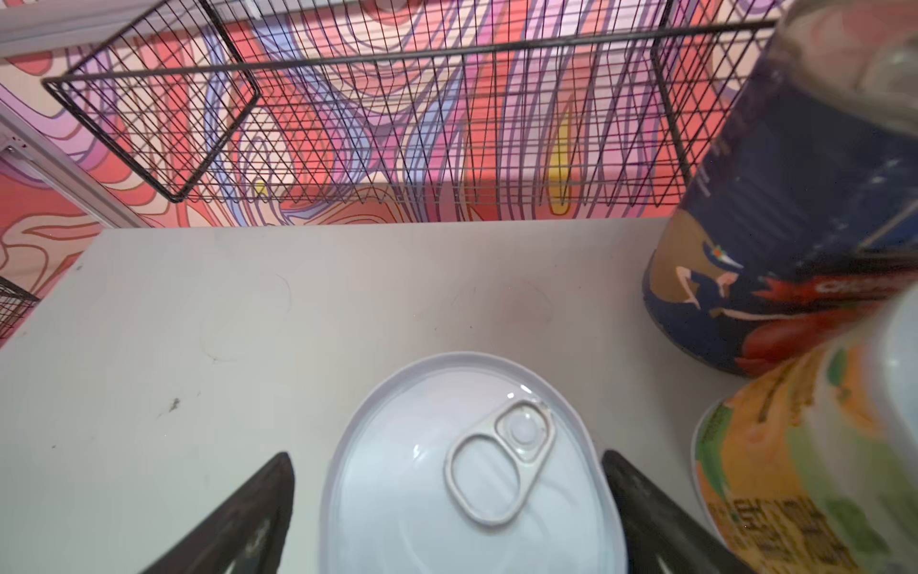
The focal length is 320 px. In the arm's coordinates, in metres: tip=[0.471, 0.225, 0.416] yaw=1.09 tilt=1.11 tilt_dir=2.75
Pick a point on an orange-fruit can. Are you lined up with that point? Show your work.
Orange-fruit can: at (794, 472)
Spot straight below the gripper: (458, 490)
Offset right in the image: about 0.091 m
Offset up in the image: about -0.003 m
Image right, in the arm's axes = (cos(yaw), sin(yaw)) = (cos(1.09), sin(1.09)) = (0.462, 0.887)
Image up, in the arm's axes = (-sin(yaw), cos(yaw)) = (-0.887, 0.462)
Move = offset right * image right + offset up * image up = 0.091 * (0.462, 0.887) + (-0.003) * (-0.887, 0.462) = (0.045, 0.079) m
Goal = tip + move = (0.471, 0.225) + (0.045, 0.079) = (0.516, 0.304) m
Distance to move = sqrt(0.045^2 + 0.079^2) = 0.091 m
Lined up (within 0.02 m)? 0.091 >= 0.02, so no
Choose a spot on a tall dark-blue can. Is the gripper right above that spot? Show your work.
Tall dark-blue can: at (785, 223)
Spot straight below the gripper: (458, 490)
Offset right in the image: about 0.105 m
Offset up in the image: about 0.050 m
Image right, in the arm's axes = (cos(yaw), sin(yaw)) = (cos(1.09), sin(1.09)) = (0.462, 0.887)
Image up, in the arm's axes = (-sin(yaw), cos(yaw)) = (-0.887, 0.462)
Move = offset right * image right + offset up * image up = 0.105 * (0.462, 0.887) + 0.050 * (-0.887, 0.462) = (0.004, 0.116) m
Goal = tip + move = (0.471, 0.225) + (0.004, 0.116) = (0.475, 0.341) m
Distance to move = sqrt(0.004^2 + 0.116^2) = 0.116 m
Lined up (within 0.02 m)? 0.116 >= 0.02, so no
